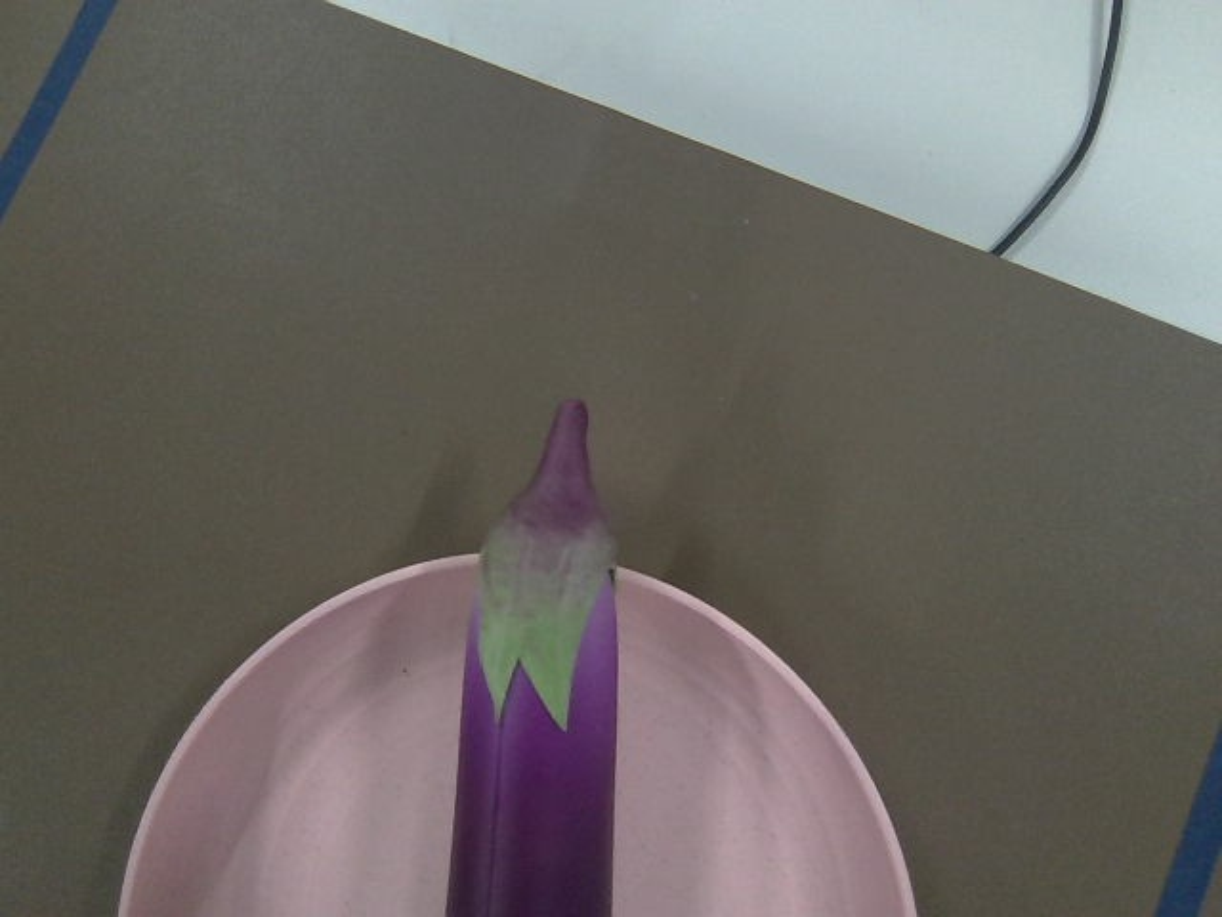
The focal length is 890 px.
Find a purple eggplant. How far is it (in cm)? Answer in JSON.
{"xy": [537, 730], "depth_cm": 19.2}
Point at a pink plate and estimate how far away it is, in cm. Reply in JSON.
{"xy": [302, 801], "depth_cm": 24.7}
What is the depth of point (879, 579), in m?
0.252
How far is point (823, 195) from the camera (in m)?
0.268
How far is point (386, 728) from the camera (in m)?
0.250
